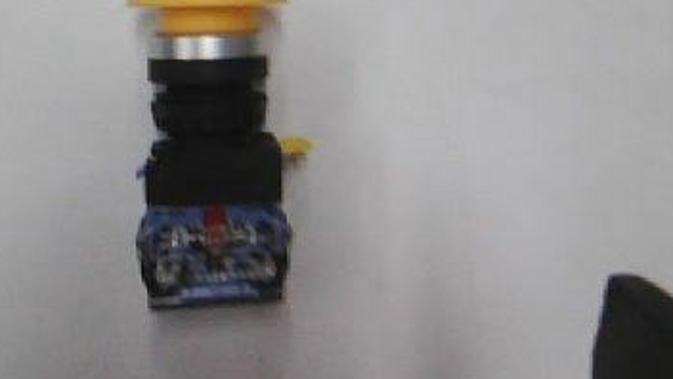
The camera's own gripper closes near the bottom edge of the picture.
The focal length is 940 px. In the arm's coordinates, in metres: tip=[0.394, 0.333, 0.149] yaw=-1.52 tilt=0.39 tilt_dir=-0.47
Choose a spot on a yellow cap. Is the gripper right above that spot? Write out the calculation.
Yellow cap: at (192, 8)
Going straight down, the gripper lands at: (219, 233)
Error right in the image ~ -0.005 m
Error up in the image ~ 0.050 m
Image right, in the arm's axes = (cos(yaw), sin(yaw)) = (cos(-1.52), sin(-1.52)) = (0.051, -0.999)
Image up, in the arm's axes = (-sin(yaw), cos(yaw)) = (0.999, 0.051)
Move = error right * image right + error up * image up = -0.005 * (0.051, -0.999) + 0.050 * (0.999, 0.051) = (0.050, 0.008) m
Target = tip + move = (0.394, 0.333) + (0.050, 0.008) = (0.444, 0.341) m
Distance to move = sqrt(0.050**2 + 0.008**2) = 0.051 m
Lined up (within 0.02 m)? 0.051 >= 0.02, so no
